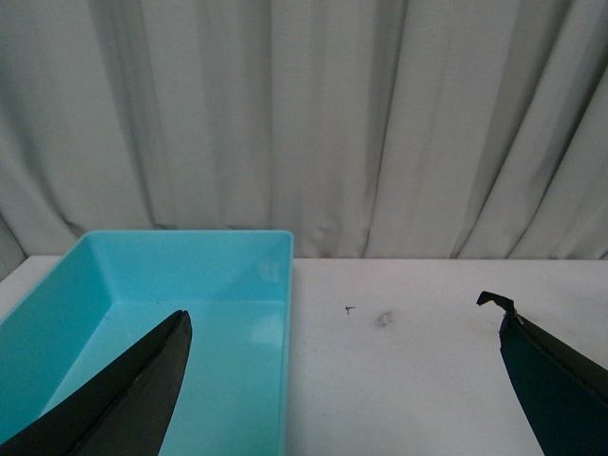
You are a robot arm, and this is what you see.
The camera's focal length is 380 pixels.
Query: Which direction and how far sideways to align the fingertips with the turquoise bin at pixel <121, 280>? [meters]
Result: left: 0.236 m
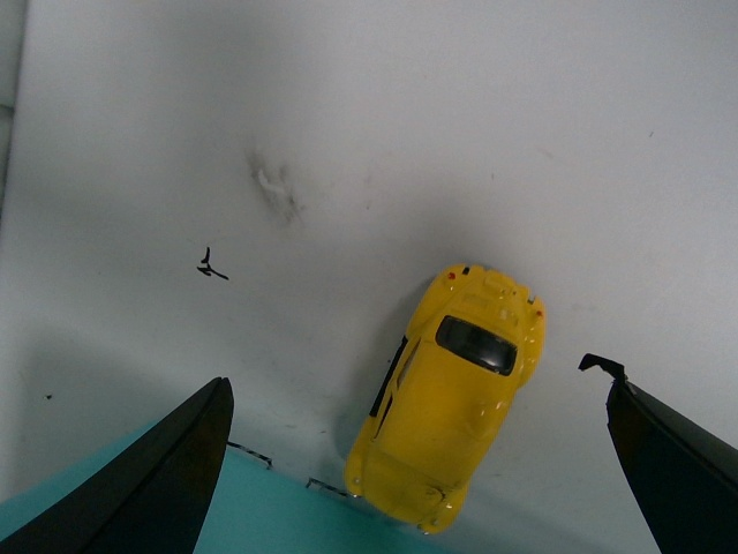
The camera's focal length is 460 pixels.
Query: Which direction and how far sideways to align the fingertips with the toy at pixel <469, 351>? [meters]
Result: right: 0.023 m
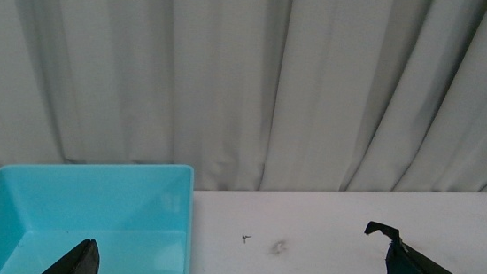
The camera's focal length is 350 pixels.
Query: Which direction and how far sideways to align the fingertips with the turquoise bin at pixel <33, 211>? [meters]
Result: left: 0.236 m
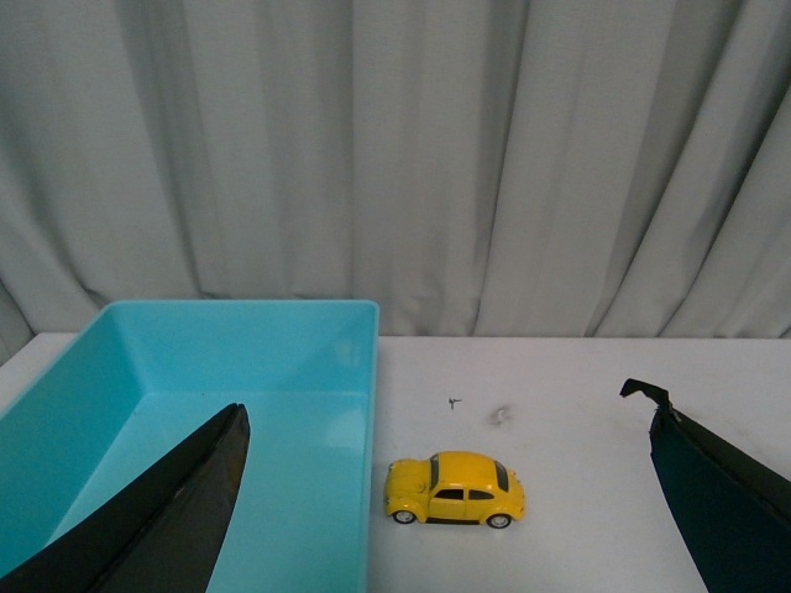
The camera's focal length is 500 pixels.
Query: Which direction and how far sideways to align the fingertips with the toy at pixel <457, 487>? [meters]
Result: right: 0.036 m
